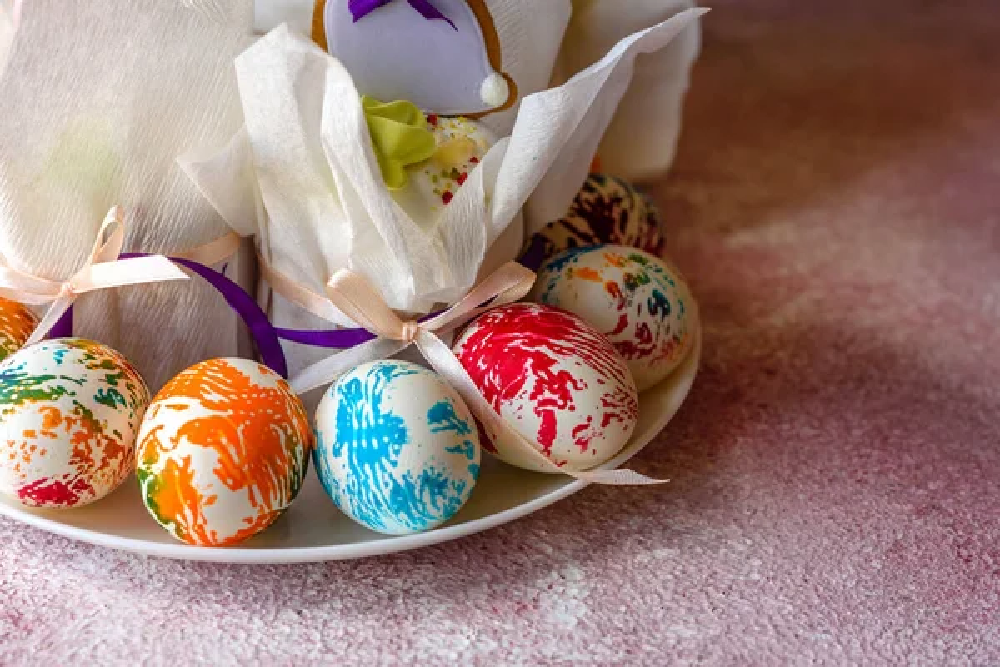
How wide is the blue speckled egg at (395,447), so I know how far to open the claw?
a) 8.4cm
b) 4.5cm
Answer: b
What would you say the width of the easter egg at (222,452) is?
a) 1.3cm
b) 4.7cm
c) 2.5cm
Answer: b
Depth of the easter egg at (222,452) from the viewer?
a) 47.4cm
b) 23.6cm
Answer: a
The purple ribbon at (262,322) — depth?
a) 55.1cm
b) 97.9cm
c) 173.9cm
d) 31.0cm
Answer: a
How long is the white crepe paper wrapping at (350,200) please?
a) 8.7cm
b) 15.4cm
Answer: b
